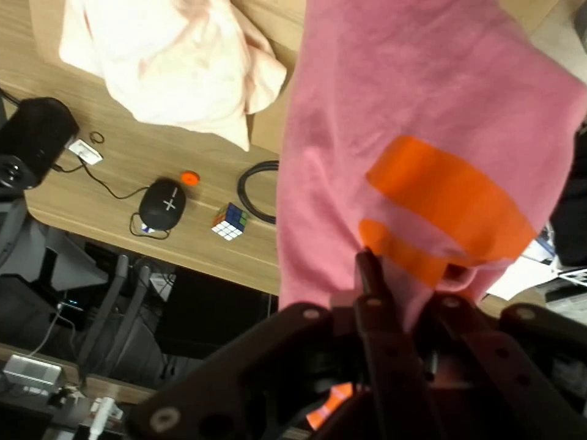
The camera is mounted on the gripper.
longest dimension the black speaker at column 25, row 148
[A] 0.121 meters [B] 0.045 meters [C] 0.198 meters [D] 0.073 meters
C
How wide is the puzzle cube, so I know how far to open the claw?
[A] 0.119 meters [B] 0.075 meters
B
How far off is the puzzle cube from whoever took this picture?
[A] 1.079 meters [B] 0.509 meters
A
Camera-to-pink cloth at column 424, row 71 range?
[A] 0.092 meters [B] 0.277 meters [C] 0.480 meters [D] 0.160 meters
D
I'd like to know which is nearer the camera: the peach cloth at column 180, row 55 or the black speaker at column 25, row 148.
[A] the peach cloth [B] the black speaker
A
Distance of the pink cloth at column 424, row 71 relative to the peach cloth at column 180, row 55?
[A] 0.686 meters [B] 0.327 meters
B
